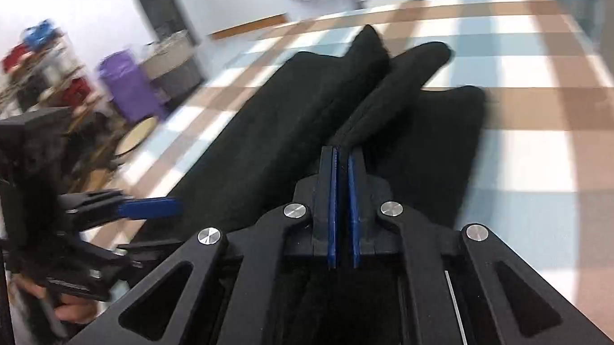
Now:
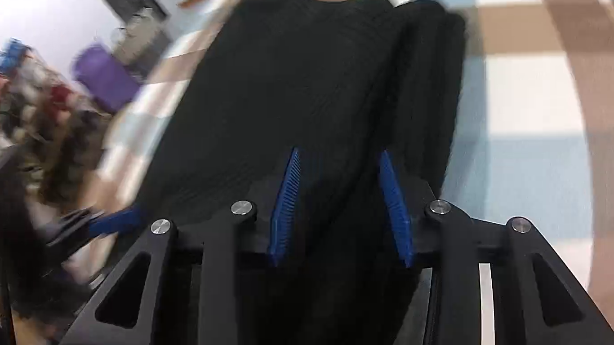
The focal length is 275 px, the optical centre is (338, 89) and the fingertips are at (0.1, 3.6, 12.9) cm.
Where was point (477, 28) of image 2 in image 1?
[498, 105]
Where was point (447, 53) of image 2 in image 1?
[467, 123]
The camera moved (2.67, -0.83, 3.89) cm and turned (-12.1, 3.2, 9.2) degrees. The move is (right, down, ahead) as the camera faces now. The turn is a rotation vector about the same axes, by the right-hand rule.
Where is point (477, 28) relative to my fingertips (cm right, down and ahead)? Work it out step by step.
Match in image 1: (498, 105)
Lens distortion: too large to triangulate
Estimated depth ≈ 18.1 cm
Right of the camera ≈ 10.2 cm
Down from the camera ≈ -4.5 cm
Offset = (right, down, depth) - fingertips = (10.2, -4.5, 18.1) - (0.1, 3.6, 12.9) = (10.1, -8.1, 5.2) cm
Between the fingers? no
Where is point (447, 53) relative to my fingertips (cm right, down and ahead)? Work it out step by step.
Match in image 1: (467, 123)
Lens distortion: small
Corrected for the turn = (467, 123) rotated by (12.1, -3.2, -9.2) degrees = (448, 45)
Disparity in y = 45 - 53 = -8 px, too small to triangulate
Estimated depth ≈ 14.3 cm
Right of the camera ≈ 6.0 cm
Down from the camera ≈ -2.0 cm
Offset = (right, down, depth) - fingertips = (6.0, -2.0, 14.3) - (0.1, 3.6, 12.9) = (5.9, -5.6, 1.4) cm
Between the fingers? no
